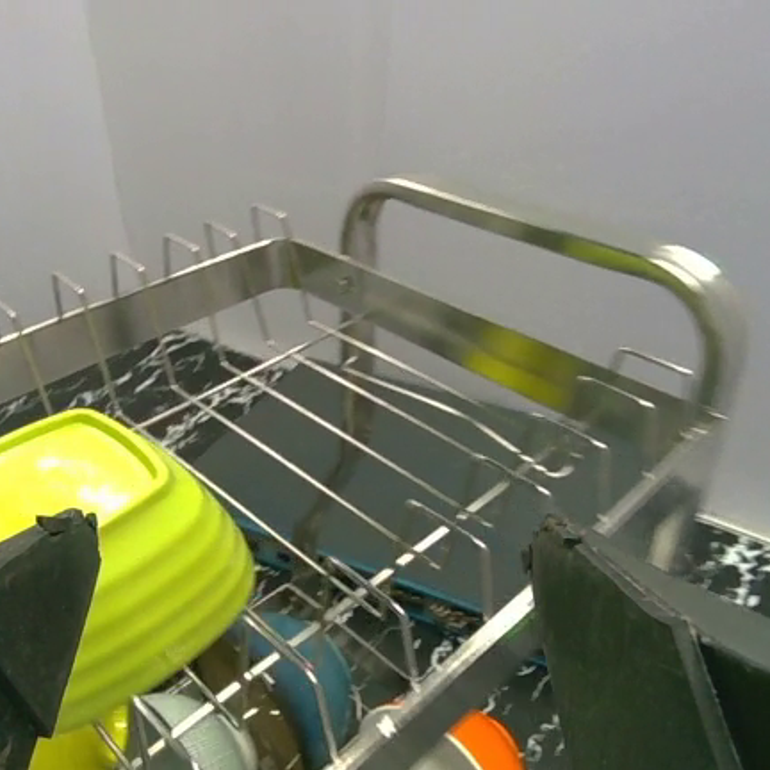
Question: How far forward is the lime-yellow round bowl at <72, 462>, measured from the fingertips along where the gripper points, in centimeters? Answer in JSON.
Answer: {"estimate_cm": 6.7}

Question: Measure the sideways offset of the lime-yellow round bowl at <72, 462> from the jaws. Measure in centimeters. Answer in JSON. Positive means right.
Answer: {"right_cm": -7.8}

